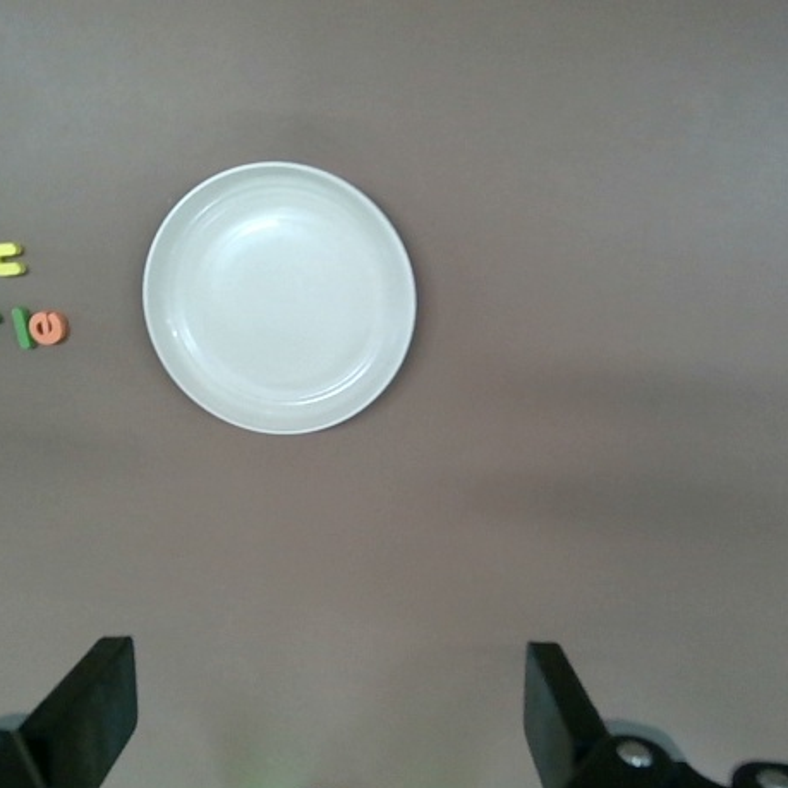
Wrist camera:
1. how to center the jaws on the plate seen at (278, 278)? left or right, up or down, how much
[A] right by 6.2 cm, down by 12.2 cm [B] left by 6.2 cm, down by 12.2 cm [C] left by 6.2 cm, up by 12.2 cm [D] right by 6.2 cm, up by 12.2 cm
[C] left by 6.2 cm, up by 12.2 cm
2. Is the plate still farther away than 30 cm along the line the tool tip is pointing?
[A] Yes [B] No
[A] Yes
